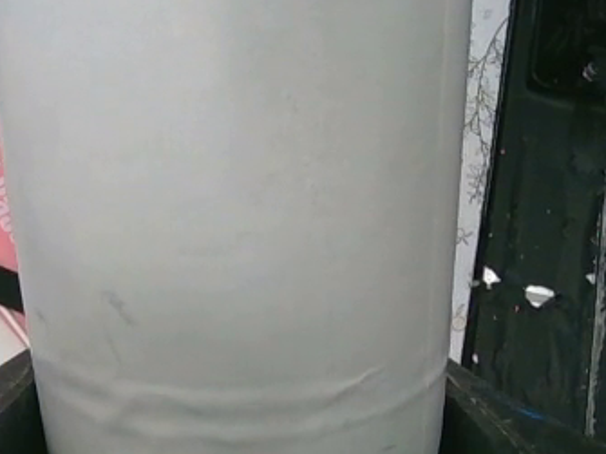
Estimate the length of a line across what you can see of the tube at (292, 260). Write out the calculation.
True size ≈ 5.6 cm
Edges: (18, 260), (453, 260)
Size in the image = 453 - 18 = 435 px
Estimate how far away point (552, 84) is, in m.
0.427
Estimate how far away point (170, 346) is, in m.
0.080
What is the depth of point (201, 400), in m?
0.082
